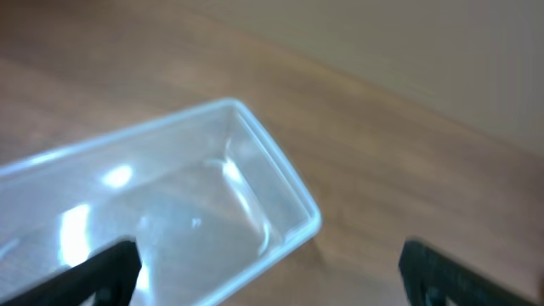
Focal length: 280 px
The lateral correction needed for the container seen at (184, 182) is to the left.
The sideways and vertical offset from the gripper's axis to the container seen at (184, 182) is 12.1 cm left and 12.8 cm down.
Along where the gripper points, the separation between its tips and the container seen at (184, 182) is 25.0 cm.
